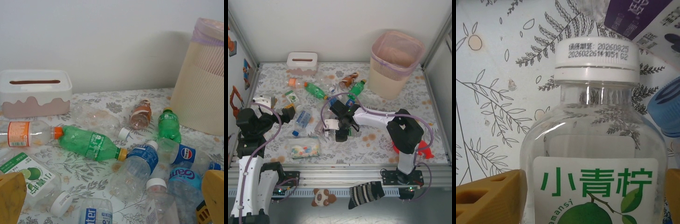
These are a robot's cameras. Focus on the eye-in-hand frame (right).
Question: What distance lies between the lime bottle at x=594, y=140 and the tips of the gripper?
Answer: 0.033 metres

